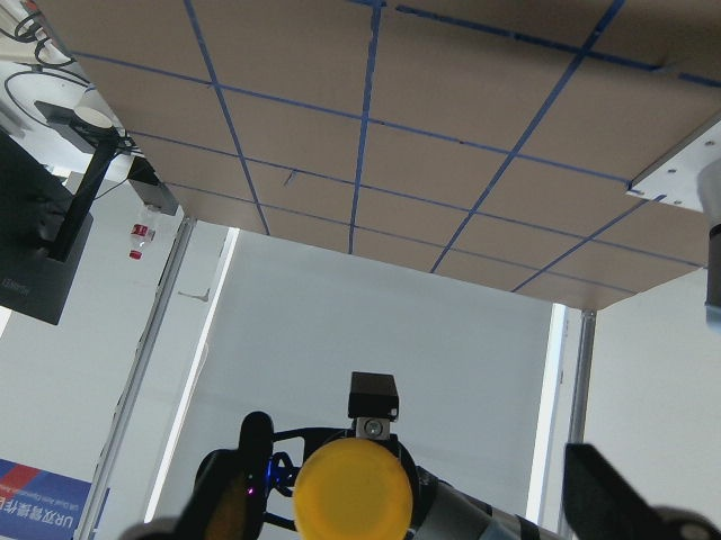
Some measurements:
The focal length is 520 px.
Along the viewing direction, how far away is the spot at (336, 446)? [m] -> It's about 0.329 metres away.
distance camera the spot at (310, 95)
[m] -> Approximately 0.795 metres.
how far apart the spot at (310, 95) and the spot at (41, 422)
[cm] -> Just about 236.8 centimetres.
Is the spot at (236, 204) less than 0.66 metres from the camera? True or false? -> false
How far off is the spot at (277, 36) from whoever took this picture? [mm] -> About 684 millimetres from the camera.
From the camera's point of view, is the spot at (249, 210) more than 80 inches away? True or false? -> false
